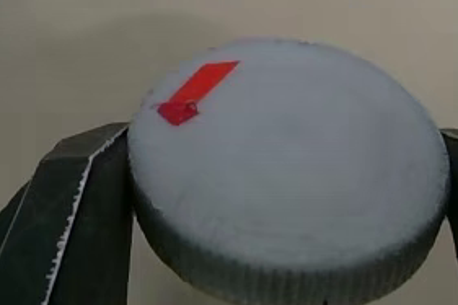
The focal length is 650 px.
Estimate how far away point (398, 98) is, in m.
0.10
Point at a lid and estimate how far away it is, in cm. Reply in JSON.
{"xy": [287, 167], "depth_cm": 8.6}
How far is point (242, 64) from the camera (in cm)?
10.1
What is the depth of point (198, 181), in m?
0.08
